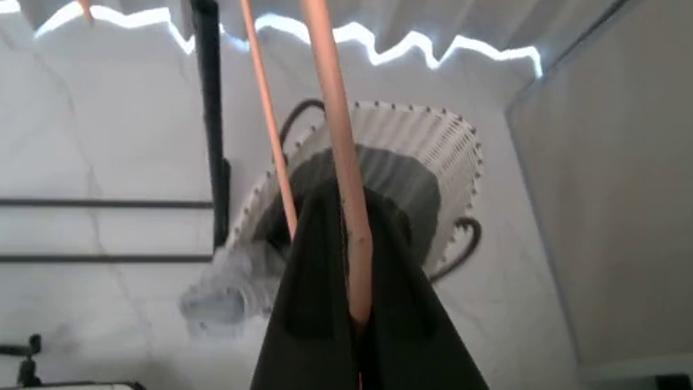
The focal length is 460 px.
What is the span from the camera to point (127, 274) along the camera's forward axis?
1.047 metres

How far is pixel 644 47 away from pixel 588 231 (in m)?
0.439

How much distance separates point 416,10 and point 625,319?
3.179ft

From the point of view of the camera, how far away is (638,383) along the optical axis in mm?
1212

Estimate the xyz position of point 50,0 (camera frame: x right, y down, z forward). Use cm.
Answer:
(-82.9, -54.6, 122.7)

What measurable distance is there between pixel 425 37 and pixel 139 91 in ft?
2.857

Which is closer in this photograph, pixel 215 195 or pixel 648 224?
pixel 215 195

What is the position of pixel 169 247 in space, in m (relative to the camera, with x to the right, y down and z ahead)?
(-0.434, 0.129, 1.095)

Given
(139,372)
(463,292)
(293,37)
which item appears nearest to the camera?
(139,372)

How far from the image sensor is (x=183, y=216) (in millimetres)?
1133

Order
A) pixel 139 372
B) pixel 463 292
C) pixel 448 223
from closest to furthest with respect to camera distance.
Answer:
pixel 448 223 < pixel 139 372 < pixel 463 292

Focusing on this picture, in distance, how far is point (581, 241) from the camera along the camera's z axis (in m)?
1.216

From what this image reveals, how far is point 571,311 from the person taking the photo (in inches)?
48.39

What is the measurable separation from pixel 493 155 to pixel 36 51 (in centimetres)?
133.8

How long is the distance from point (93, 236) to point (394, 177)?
2.404ft

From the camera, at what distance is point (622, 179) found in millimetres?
1123

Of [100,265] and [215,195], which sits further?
[100,265]

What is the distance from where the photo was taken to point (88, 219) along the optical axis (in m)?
1.078

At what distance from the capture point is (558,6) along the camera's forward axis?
1.420m

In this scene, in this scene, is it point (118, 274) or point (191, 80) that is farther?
point (191, 80)

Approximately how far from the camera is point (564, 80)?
132.8cm

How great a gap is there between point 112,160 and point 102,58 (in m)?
0.328

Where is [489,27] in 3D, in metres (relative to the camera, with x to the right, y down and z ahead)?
(0.434, -0.514, 1.477)
